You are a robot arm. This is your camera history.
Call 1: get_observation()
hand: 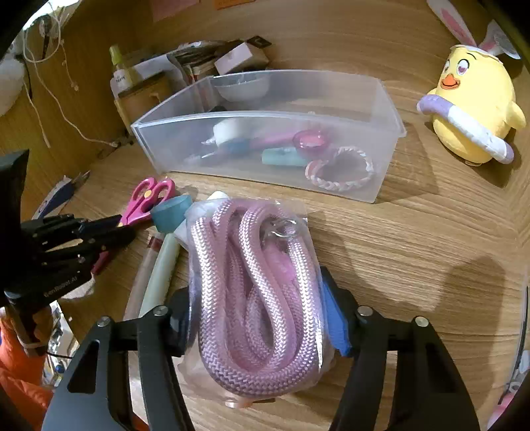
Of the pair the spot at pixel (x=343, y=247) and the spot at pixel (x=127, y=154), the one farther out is the spot at pixel (x=127, y=154).
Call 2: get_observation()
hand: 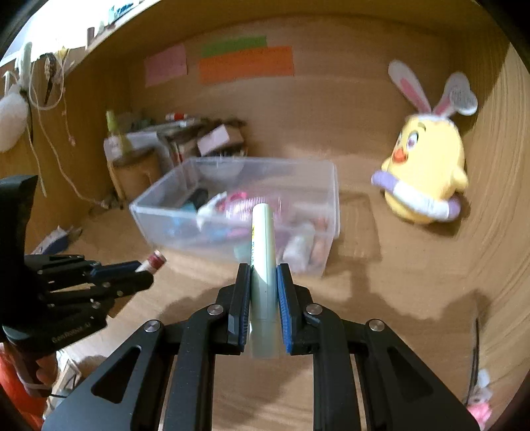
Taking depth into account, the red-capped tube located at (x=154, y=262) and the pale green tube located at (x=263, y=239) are 10.2cm apart.
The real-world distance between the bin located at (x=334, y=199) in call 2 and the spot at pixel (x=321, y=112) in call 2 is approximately 22.6cm.
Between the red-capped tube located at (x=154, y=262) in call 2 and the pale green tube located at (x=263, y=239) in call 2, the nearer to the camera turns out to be the pale green tube.
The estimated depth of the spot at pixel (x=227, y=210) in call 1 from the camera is 11.5cm.
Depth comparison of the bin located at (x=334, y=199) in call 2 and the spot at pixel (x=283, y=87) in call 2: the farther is the spot at pixel (x=283, y=87) in call 2.
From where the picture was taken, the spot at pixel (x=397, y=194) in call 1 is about 16.0cm away.
